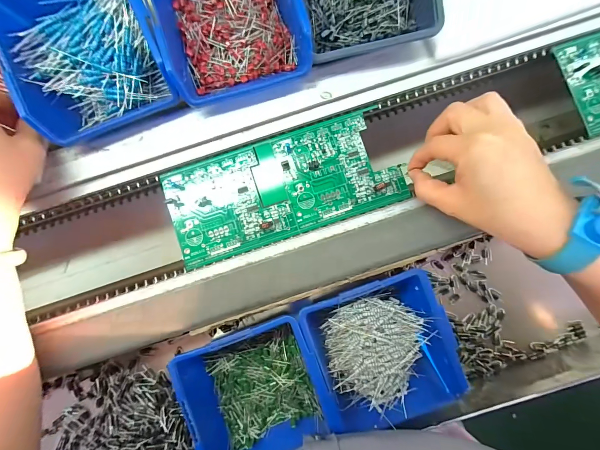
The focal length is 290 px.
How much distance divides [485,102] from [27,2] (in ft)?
1.260

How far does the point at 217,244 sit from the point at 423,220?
0.193 m

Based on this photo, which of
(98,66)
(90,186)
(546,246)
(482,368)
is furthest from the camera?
(482,368)

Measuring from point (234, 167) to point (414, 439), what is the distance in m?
0.261

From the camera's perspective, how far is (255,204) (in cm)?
27.4

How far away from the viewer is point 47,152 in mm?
263

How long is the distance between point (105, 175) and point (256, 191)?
14.2 centimetres

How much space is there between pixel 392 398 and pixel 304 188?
0.714 feet

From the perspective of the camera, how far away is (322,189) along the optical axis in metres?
0.274

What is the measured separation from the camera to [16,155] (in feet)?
0.738

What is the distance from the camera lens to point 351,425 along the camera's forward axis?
0.266 meters

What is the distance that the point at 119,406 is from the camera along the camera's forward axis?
0.989 ft

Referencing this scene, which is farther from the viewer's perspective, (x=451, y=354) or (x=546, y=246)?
(x=451, y=354)

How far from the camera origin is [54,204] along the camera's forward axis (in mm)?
270

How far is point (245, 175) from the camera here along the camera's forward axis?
276mm

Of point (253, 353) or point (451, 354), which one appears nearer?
point (451, 354)

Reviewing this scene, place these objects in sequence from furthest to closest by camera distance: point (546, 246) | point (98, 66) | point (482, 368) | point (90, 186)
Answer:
point (482, 368) → point (90, 186) → point (98, 66) → point (546, 246)

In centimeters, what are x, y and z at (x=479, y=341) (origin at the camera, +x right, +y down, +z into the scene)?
(19.4, 12.6, 31.0)

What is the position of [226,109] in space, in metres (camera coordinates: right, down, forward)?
(-0.069, -0.109, 0.269)

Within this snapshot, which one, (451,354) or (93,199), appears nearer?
(451,354)

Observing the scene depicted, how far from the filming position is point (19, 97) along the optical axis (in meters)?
0.224

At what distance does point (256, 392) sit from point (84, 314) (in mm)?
180

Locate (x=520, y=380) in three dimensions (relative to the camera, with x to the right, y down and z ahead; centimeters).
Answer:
(22.3, 15.7, 29.0)
